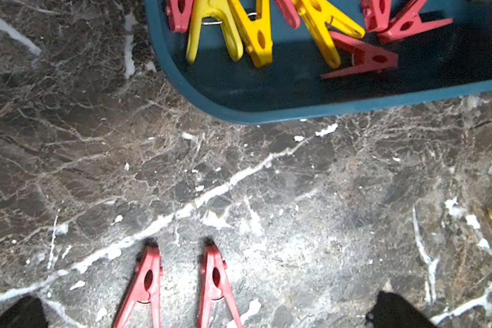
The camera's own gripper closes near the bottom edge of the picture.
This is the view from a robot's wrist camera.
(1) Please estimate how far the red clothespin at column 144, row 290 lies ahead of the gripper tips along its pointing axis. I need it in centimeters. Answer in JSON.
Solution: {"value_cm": 7.7}
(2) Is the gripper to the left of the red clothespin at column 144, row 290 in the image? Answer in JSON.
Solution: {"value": false}
